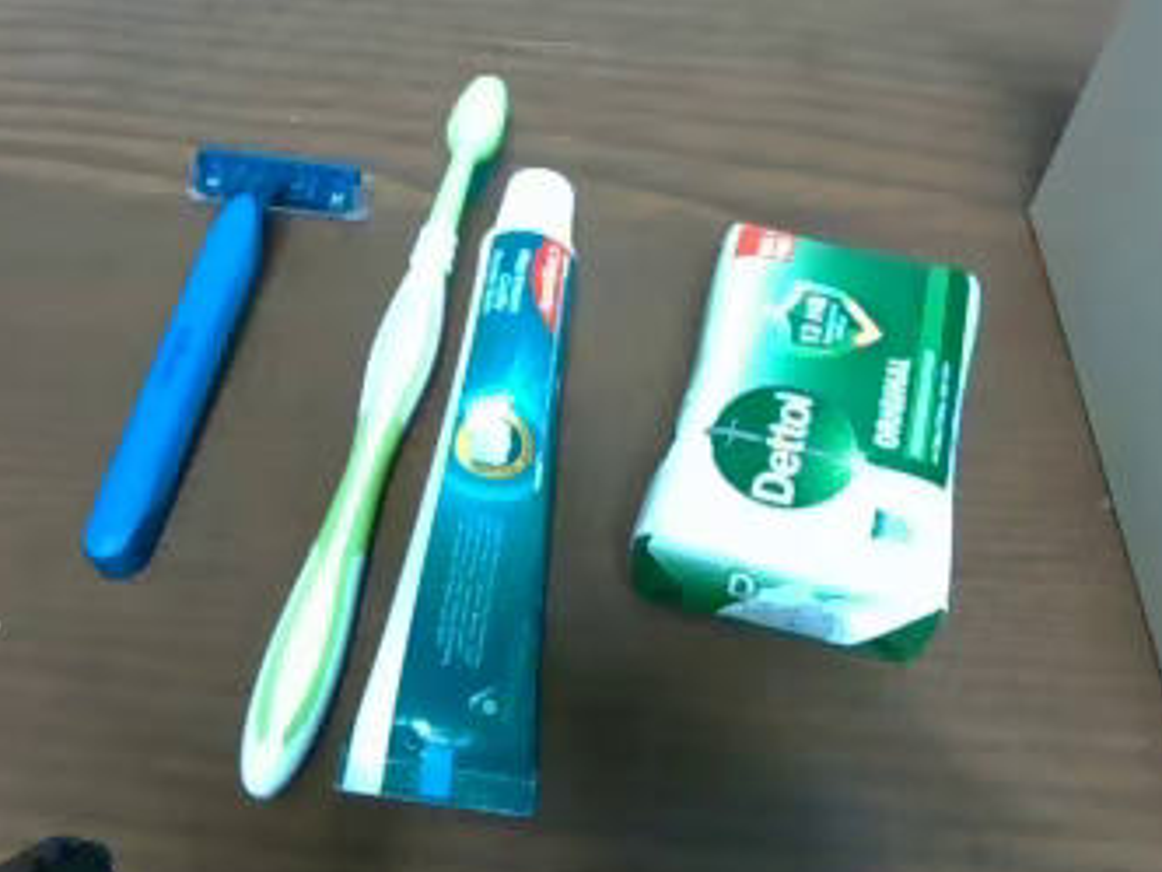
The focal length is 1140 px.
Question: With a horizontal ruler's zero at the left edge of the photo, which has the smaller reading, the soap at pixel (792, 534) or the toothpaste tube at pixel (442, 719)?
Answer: The toothpaste tube

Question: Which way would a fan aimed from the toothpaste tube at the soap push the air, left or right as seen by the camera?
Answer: Right

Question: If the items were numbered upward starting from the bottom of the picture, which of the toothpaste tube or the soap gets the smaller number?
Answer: The toothpaste tube

